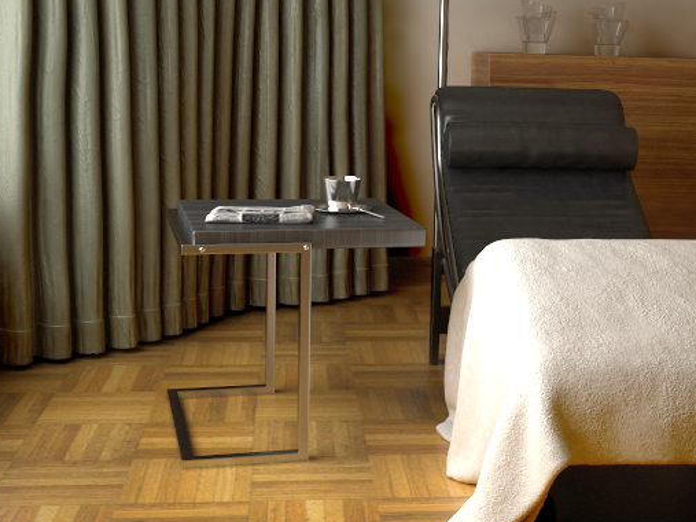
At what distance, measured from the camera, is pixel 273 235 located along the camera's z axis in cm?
266

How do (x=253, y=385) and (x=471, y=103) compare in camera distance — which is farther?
(x=471, y=103)

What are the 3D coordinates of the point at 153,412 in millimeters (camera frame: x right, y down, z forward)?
(-480, 375, 3085)

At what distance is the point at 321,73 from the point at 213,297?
841 mm

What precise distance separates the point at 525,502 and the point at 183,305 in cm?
188

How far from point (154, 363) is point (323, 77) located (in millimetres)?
1191

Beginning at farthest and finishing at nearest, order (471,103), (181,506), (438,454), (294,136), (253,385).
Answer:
1. (294,136)
2. (471,103)
3. (253,385)
4. (438,454)
5. (181,506)

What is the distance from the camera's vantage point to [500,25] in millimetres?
4567

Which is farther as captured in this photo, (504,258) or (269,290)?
(269,290)

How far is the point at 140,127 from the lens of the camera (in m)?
3.59

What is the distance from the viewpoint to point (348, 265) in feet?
14.1

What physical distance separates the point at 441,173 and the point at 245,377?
817mm

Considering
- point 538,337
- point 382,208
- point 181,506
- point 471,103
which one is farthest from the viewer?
point 471,103

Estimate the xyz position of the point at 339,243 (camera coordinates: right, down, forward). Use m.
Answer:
(-0.02, -0.04, 2.70)

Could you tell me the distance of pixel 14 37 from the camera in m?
3.28

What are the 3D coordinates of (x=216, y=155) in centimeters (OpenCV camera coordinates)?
(-42, -34, 394)

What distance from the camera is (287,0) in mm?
4036

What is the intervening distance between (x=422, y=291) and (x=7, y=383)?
1.71 meters

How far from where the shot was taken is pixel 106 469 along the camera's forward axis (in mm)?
2694

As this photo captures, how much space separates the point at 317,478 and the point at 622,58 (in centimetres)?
219

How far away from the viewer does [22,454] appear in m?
2.79

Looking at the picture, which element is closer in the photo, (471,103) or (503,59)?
(471,103)

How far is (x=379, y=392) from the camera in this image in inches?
129
